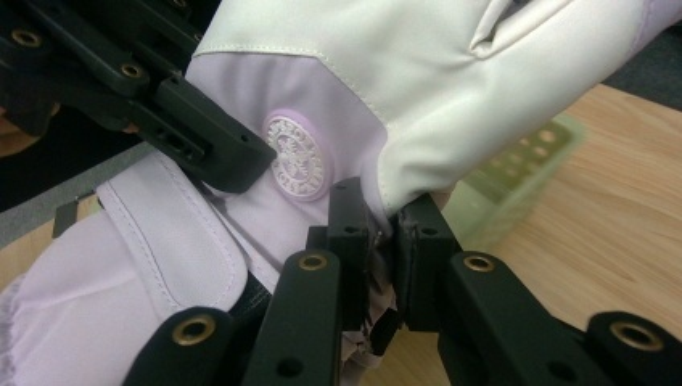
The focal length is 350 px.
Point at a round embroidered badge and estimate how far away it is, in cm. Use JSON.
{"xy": [299, 168], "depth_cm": 10.1}
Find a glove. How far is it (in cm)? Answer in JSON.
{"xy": [386, 89], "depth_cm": 8.9}
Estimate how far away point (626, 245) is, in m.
0.255
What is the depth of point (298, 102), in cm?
9.5
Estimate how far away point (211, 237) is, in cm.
9.7
